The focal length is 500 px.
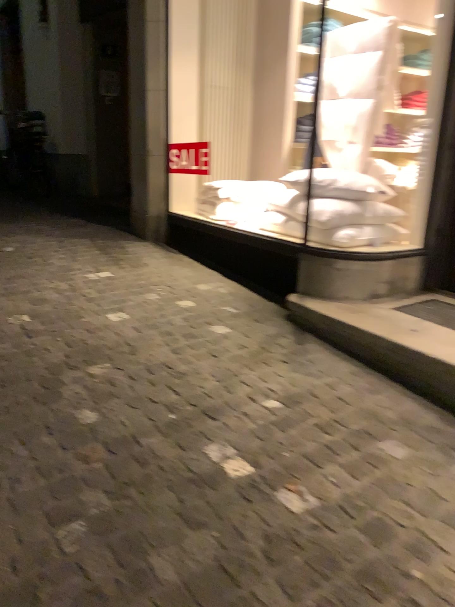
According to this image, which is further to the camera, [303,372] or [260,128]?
[260,128]

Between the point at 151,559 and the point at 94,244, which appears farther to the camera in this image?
the point at 94,244

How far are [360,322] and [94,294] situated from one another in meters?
1.67

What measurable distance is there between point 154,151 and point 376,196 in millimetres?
2162

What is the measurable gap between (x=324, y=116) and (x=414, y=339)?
2.19m

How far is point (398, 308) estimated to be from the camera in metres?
2.84

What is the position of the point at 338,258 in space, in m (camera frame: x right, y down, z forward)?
(0.67, -0.23, 2.95)

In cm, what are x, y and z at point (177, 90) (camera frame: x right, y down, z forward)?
(-43, -181, 436)

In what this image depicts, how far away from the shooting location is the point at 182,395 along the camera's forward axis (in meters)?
2.14

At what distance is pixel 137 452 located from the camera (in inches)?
69.4

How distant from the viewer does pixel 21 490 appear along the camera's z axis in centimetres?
156

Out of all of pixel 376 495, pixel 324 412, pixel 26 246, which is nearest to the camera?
pixel 376 495

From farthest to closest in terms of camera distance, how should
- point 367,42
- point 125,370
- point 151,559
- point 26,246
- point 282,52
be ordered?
1. point 282,52
2. point 26,246
3. point 367,42
4. point 125,370
5. point 151,559

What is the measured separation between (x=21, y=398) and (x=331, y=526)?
1317 millimetres

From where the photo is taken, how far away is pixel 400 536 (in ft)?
4.87

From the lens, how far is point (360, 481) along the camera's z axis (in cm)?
169

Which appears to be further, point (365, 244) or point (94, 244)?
point (94, 244)

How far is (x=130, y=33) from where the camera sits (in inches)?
173

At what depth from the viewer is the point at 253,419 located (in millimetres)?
1998

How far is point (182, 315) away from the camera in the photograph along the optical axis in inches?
117

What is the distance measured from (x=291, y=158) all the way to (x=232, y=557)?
3882 mm

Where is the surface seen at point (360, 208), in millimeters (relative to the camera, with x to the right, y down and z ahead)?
(820, -540, 3057)

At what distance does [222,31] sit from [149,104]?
0.95m
